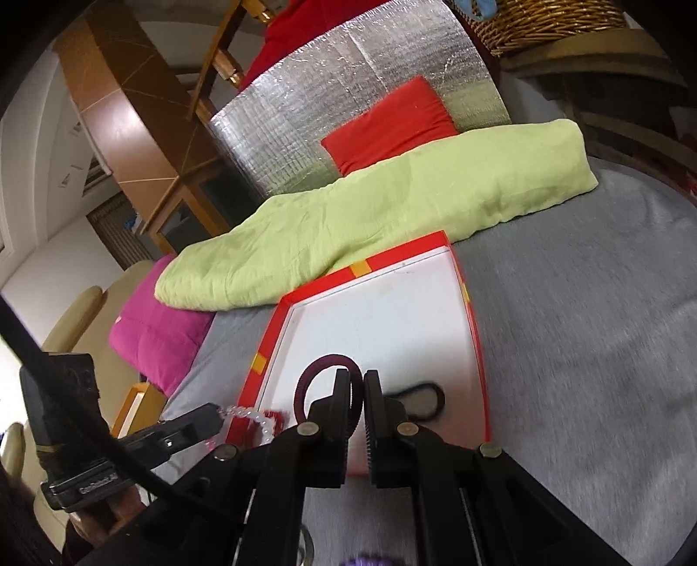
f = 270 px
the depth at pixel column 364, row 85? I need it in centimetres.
approximately 65.0 cm

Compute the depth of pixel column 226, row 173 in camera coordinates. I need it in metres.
approximately 0.942 m

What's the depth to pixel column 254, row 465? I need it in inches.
approximately 2.7 in

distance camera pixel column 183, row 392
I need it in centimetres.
approximately 44.6 cm

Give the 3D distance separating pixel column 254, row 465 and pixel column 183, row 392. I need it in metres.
approximately 0.508 m

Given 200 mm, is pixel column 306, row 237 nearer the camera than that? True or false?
false

